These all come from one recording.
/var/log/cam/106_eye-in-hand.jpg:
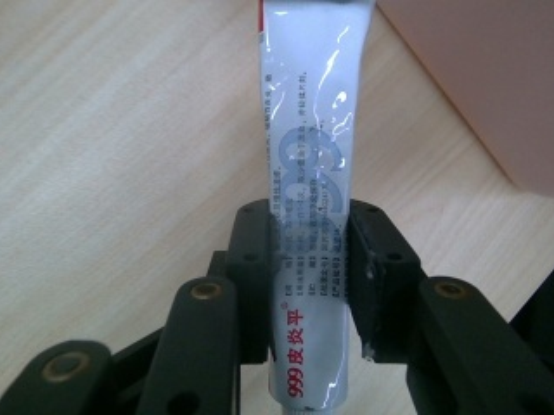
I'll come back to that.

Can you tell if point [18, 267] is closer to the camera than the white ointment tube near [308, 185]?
no

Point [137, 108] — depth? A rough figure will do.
14 centimeters

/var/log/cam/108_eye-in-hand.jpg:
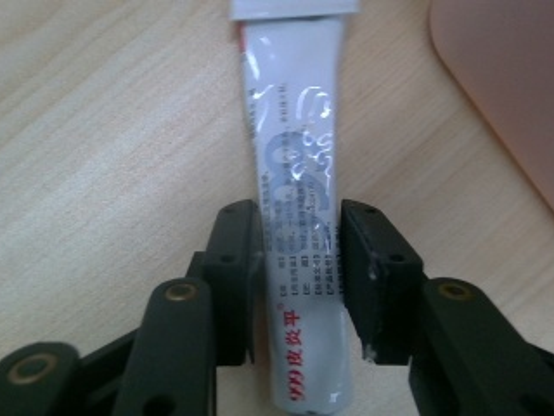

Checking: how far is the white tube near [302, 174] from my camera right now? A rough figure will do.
9 centimeters

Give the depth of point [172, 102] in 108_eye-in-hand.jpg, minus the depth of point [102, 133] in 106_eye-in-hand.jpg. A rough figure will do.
-3 centimeters

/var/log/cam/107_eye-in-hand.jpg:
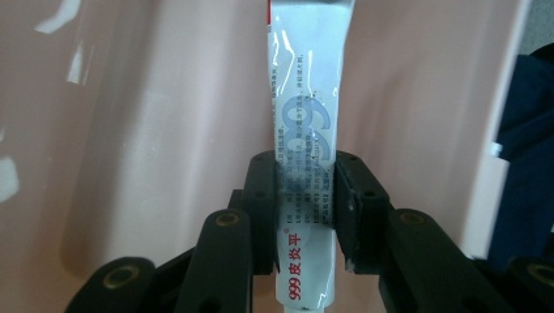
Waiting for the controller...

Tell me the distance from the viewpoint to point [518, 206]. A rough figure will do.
27 centimeters

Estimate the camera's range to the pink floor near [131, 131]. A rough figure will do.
17 centimeters

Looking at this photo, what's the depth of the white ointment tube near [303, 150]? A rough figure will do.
9 centimeters

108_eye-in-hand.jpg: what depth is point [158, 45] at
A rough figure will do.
11 centimeters

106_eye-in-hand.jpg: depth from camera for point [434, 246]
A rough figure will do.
18 centimeters

